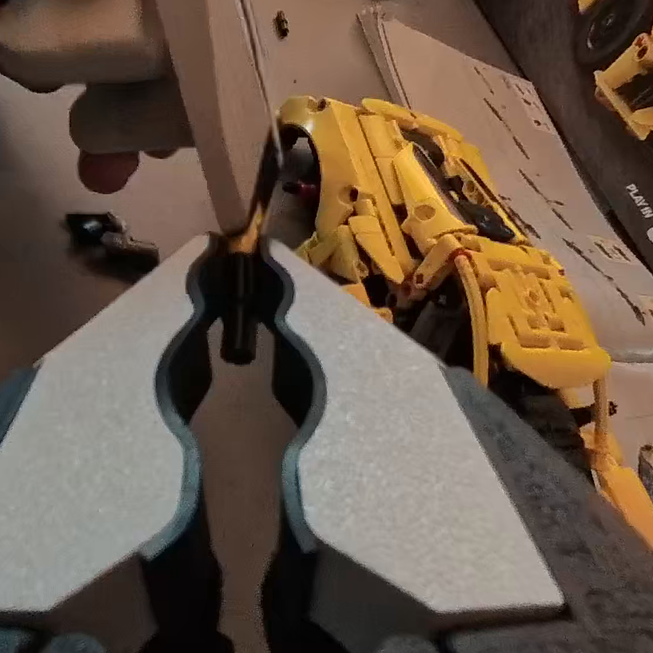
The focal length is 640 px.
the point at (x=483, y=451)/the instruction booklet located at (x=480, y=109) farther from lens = the instruction booklet located at (x=480, y=109)
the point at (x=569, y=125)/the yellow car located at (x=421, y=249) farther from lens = the point at (x=569, y=125)
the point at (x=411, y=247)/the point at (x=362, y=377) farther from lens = the point at (x=411, y=247)
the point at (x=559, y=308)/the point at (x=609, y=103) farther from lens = the point at (x=609, y=103)
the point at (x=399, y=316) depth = 10.1 inches
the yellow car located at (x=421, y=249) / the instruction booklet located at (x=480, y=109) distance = 10.6 inches
